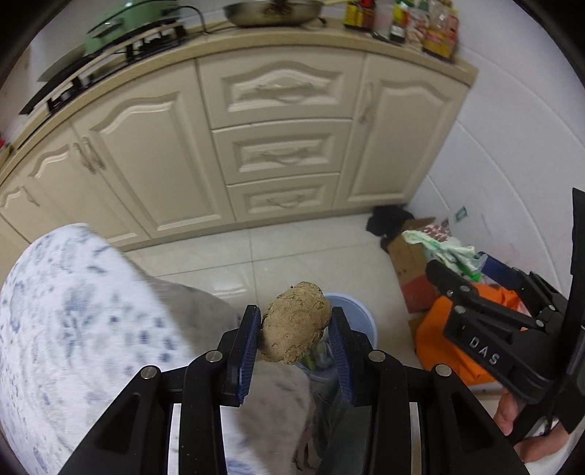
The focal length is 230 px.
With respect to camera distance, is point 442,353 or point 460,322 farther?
point 442,353

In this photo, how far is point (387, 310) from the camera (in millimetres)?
850

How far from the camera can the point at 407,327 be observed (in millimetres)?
818

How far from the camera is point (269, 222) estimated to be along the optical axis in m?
0.989

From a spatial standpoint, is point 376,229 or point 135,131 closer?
point 135,131

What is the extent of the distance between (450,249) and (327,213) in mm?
887

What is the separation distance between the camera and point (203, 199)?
749mm

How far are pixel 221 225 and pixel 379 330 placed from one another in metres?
0.776

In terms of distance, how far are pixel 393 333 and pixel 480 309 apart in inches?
32.32

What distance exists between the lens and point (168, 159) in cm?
55.9

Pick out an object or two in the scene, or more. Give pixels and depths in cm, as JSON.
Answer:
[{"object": "pale blue trash bin", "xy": [360, 318], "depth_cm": 61.4}]

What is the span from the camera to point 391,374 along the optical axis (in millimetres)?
63

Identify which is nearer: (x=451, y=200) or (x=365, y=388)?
(x=365, y=388)

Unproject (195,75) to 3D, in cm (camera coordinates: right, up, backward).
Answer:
(-22.3, 41.4, -36.2)

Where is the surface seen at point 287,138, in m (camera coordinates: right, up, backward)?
(-0.016, 0.341, -0.595)

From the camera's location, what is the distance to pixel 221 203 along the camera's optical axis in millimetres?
790

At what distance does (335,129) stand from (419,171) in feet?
1.480

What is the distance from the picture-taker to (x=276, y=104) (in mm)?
489
